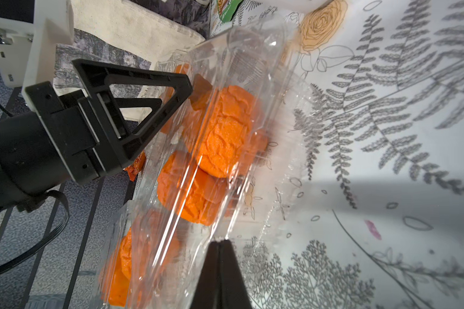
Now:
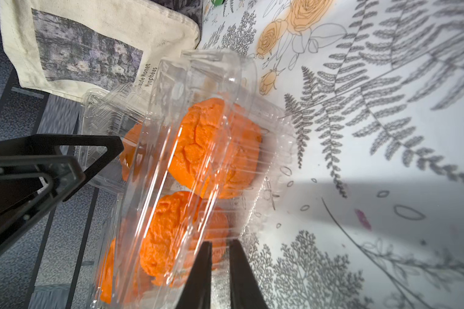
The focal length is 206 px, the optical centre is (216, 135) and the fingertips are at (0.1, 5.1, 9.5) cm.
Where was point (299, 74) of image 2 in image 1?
[308, 91]
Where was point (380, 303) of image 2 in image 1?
out of view
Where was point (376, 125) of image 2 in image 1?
[384, 141]
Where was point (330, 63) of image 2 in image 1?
[339, 82]
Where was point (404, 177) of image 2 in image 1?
[412, 190]
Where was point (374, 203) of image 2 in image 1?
[384, 214]
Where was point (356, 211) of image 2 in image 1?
[366, 221]
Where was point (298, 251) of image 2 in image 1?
[309, 260]
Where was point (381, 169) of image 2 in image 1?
[390, 182]
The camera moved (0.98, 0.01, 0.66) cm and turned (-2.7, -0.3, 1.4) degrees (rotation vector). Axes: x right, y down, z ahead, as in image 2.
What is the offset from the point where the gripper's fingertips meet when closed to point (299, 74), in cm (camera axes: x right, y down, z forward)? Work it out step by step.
Match in image 1: (308, 91)
Lens distortion: small
With the camera's turn undone = (308, 91) rotated by (2.7, 0.3, -1.4) degrees = (309, 78)
Shift in x = 309 - 299 = 10 px
Pixels from centre = 309 - 216 = 93 px
Depth = (focal length * move right - pixels from centre * move ahead) / shift = (206 * 0.98 - 93 * 0.66) / 10 = (201.88 - 61.38) / 10 = 140.5 / 10 = 14.1 cm
Right of the camera: about 5.6 cm
Down from the camera: about -3.9 cm
From the fingertips = (right, down, depth) - fingertips = (5.6, -3.9, 14.1) - (0.1, 5.1, 9.5) = (5.5, -9.0, 4.6) cm
Between the fingers? no
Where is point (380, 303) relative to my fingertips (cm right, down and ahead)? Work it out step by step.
Match in image 1: out of view, so can't triangulate
Estimated depth: about 7.7 cm
Right of the camera: about 6.1 cm
Down from the camera: about 5.9 cm
From the fingertips = (right, down, depth) - fingertips = (6.1, 5.9, 7.7) - (0.1, 5.1, 9.5) = (6.0, 0.8, -1.8) cm
Between the fingers? no
